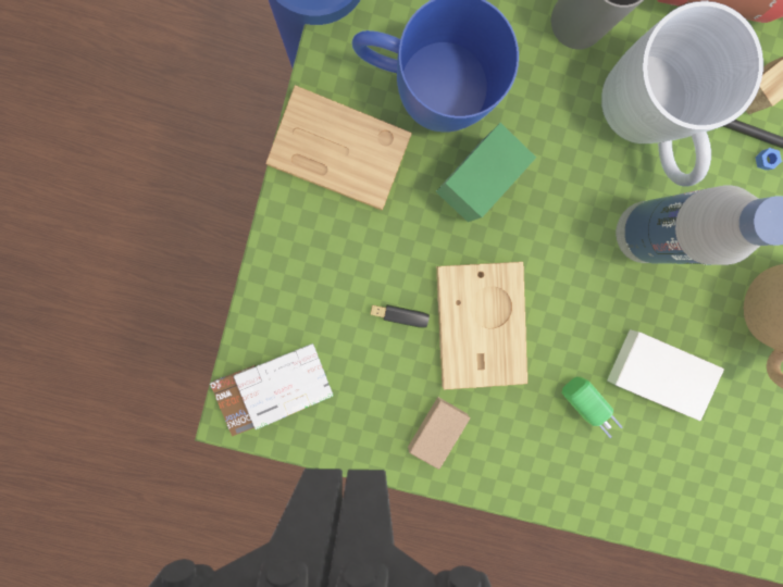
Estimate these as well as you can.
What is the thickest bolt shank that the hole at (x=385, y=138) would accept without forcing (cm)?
1.3

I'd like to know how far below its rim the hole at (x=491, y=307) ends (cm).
0.4

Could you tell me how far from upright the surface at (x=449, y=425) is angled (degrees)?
90

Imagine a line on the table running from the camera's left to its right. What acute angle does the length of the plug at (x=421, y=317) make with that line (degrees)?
12

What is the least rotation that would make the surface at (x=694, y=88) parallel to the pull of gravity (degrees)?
9

